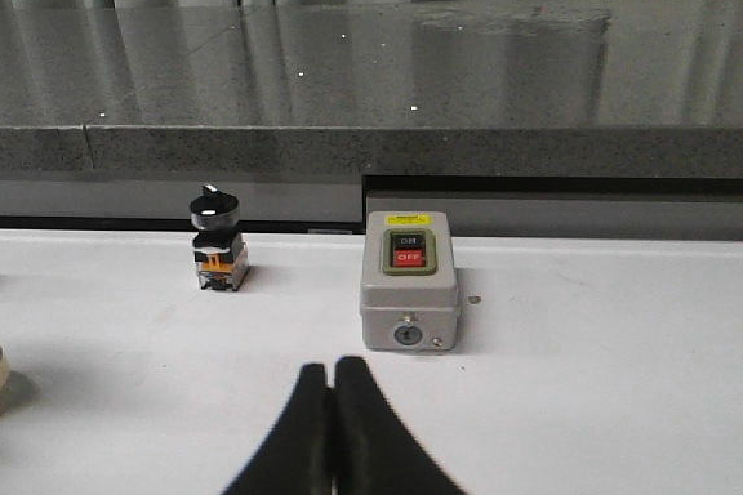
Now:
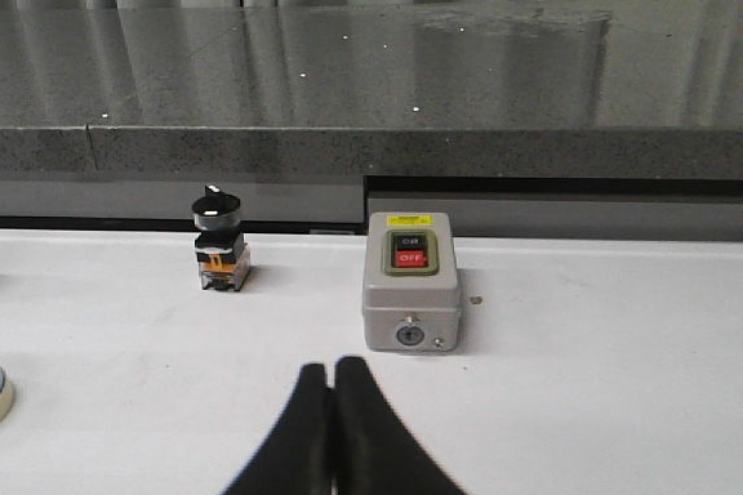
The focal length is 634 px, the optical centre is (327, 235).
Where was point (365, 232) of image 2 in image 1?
[363, 232]
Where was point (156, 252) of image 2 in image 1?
[154, 251]
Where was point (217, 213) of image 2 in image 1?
[215, 212]
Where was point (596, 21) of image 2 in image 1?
[595, 19]
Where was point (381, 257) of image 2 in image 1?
[379, 256]
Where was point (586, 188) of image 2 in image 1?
[584, 187]
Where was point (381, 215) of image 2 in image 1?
[379, 215]
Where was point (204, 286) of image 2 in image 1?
[202, 286]
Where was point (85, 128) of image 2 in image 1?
[83, 127]
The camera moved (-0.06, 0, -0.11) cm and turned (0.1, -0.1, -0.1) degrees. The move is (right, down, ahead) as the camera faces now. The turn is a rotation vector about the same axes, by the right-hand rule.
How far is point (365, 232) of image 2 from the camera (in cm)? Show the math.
Same point in image 1: (363, 232)
Lens distortion: small
Without the rotation = (363, 232) rotated by (-0.1, 0.1, 0.1) degrees = (364, 233)
Shift in x = 364 - 365 = -1 px, too small to triangulate
Depth ≈ 54.8 cm
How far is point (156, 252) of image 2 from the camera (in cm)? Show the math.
Same point in image 1: (154, 251)
Lens distortion: small
Without the rotation = (154, 251) rotated by (-0.1, 0.1, 0.1) degrees = (155, 252)
Shift in x = 155 - 156 = -1 px, too small to triangulate
Depth ≈ 52.5 cm
